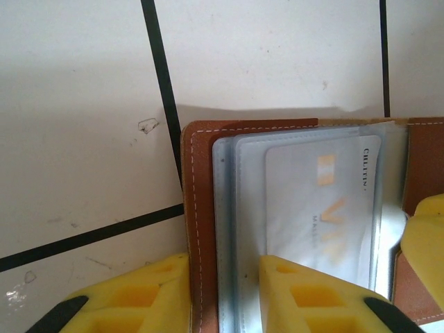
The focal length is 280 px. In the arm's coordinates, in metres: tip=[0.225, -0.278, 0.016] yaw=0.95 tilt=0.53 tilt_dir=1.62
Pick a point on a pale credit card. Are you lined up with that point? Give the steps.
Pale credit card: pixel (322, 200)
Where the gripper would land: (224, 267)
Gap right in the picture ≈ 0.038 m
Gap up in the picture ≈ 0.020 m
Picture right, in the arm's axes = (cos(yaw), sin(yaw)) = (cos(0.95), sin(0.95)) = (0.582, 0.813)
Picture up, in the arm's axes = (-sin(yaw), cos(yaw)) = (-0.813, 0.582)
Move = gap right * picture right + gap up * picture up = 0.038 * (0.582, 0.813) + 0.020 * (-0.813, 0.582) = (0.006, 0.043) m
Target = tip + move = (0.225, -0.278) + (0.006, 0.043) = (0.231, -0.235) m
Length of the move = sqrt(0.006^2 + 0.043^2) = 0.043 m
Lined up (within 0.02 m)? 0.043 >= 0.02, so no
